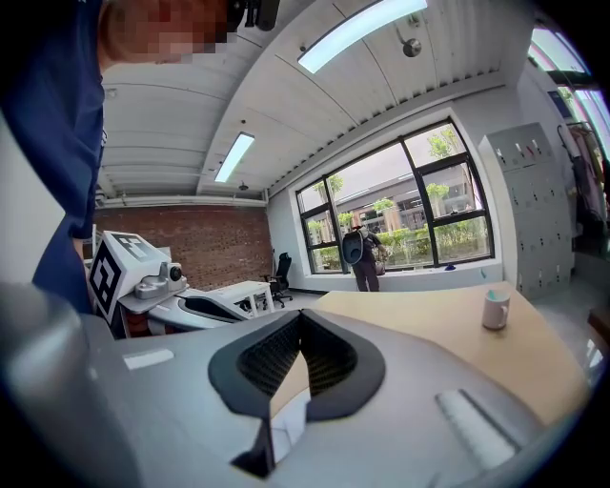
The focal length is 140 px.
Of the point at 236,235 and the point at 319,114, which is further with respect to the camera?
the point at 236,235

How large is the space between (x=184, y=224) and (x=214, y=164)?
160.6 centimetres

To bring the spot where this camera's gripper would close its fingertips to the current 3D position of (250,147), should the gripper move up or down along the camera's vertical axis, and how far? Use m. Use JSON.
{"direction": "up", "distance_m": 1.378}

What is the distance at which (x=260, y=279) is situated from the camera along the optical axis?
3.526 meters

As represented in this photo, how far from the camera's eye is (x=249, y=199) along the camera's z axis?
10.600 ft

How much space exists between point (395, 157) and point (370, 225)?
126.2cm

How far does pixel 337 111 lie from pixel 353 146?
0.670 meters

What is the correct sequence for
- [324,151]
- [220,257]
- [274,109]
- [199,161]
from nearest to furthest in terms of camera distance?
[274,109]
[199,161]
[324,151]
[220,257]

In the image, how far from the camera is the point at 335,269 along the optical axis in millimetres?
3056

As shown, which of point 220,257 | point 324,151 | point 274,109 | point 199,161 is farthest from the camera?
point 220,257

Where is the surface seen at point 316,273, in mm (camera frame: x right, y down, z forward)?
(302, 803, 3402)

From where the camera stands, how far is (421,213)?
1.824m

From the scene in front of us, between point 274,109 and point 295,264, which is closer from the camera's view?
point 274,109

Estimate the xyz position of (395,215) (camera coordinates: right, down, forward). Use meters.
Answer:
(1.512, -0.400, 2.149)

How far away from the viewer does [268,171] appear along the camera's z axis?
2.456 meters

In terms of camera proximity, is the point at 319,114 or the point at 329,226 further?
the point at 329,226

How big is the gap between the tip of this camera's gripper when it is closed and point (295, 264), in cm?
333.1

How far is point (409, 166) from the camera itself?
184.6 centimetres

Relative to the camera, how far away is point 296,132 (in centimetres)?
171.6

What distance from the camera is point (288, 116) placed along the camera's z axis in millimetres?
1435

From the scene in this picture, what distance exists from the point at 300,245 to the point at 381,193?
78.78 inches

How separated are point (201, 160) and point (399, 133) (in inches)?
119.37

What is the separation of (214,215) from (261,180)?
144.7 cm

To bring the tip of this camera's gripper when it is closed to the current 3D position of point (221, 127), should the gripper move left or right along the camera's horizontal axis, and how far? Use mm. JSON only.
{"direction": "left", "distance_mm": 977}

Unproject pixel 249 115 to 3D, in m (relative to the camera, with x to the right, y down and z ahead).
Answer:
(-0.631, -1.421, 1.281)

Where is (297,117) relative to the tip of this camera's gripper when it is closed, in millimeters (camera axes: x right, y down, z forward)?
(-75, -1580, 1369)

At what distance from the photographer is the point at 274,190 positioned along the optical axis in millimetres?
3117
